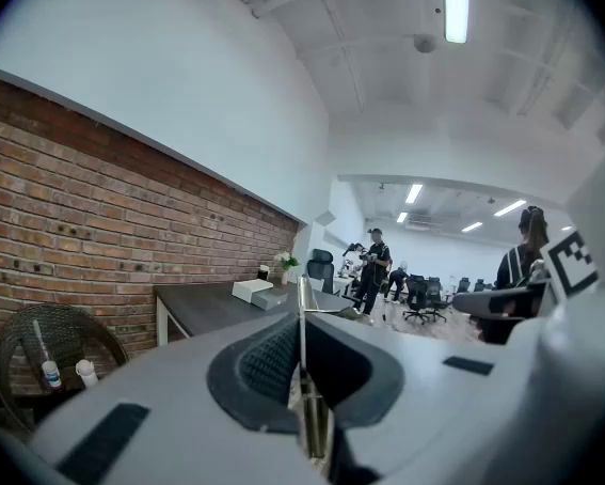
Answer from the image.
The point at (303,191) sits 65.1 inches from the camera.
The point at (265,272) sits 50.1 inches from the camera.
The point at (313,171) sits 69.6 inches from the camera.
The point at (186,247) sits 31.7 inches from the camera.
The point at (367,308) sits 105.3 inches from the camera.
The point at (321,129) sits 71.6 inches from the camera.
